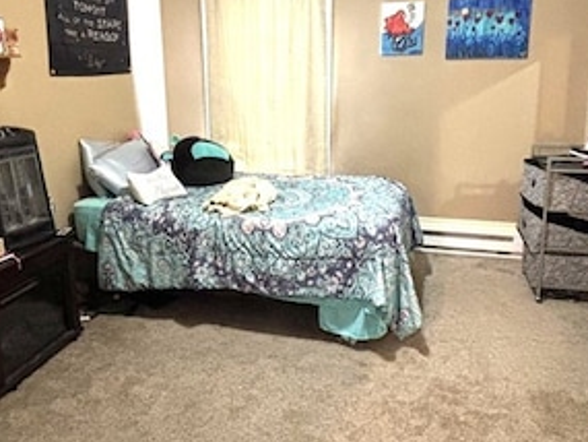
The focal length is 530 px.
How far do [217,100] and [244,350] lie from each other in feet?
7.16

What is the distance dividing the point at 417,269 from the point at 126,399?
2133mm

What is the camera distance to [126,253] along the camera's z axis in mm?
2968

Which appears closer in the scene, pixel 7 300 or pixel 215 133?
pixel 7 300

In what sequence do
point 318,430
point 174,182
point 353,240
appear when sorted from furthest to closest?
point 174,182
point 353,240
point 318,430

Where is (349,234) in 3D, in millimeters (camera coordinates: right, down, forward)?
(255, 48, 2627)

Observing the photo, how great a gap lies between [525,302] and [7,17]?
3.28 meters

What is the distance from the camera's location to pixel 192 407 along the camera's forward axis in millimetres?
2294

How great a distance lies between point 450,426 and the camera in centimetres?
221

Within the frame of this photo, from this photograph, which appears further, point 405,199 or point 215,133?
point 215,133

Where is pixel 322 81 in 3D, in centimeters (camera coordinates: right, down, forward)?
(20, -108, 397)

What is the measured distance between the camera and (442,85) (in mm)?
3849

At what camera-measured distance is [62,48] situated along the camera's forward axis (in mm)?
3004

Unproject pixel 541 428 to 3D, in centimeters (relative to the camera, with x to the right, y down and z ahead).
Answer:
(92, 77, 220)

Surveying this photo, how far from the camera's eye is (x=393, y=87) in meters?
3.93

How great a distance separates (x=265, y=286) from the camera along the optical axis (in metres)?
2.77

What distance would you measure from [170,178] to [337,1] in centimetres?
183

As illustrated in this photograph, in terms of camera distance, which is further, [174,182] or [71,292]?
[174,182]

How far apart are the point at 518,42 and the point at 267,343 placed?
8.68ft

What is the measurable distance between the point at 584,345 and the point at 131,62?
328cm

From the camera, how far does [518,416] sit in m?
2.27

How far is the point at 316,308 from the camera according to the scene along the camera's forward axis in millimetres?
3151

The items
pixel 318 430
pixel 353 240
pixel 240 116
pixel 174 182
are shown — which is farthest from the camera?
pixel 240 116
